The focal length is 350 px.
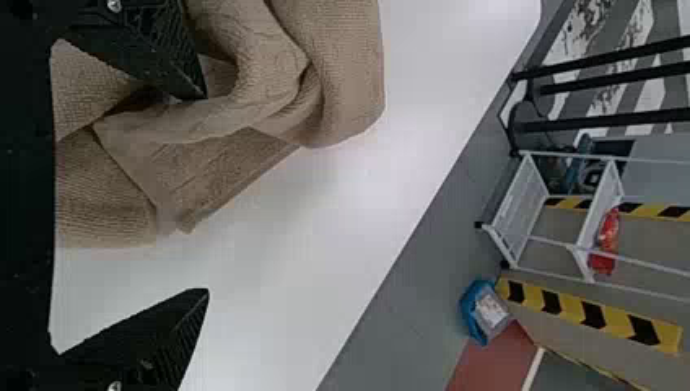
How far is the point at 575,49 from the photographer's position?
97.61 inches

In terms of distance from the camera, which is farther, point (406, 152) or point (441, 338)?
point (441, 338)

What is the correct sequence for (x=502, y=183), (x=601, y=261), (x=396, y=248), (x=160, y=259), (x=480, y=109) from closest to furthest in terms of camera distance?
(x=160, y=259), (x=396, y=248), (x=480, y=109), (x=601, y=261), (x=502, y=183)

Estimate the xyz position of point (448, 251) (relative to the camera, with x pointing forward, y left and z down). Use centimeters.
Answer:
(176.3, -48.9, 28.8)

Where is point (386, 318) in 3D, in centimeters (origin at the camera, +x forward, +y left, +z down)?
(152.4, -15.6, 53.7)

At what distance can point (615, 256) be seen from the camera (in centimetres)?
143.2

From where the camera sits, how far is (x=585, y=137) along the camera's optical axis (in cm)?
233.6

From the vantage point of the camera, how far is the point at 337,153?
1.128ft

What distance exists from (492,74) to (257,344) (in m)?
0.44

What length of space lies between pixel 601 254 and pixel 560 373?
1.83 m

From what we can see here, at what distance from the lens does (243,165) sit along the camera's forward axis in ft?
0.92

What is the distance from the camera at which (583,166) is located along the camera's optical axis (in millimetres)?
2261

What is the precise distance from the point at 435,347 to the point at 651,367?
100.7 centimetres

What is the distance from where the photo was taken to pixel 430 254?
1.68m

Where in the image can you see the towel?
[269,88]

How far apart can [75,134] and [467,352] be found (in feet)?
6.92

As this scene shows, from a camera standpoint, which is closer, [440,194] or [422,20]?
[422,20]

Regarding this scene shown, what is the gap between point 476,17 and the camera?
0.46 meters
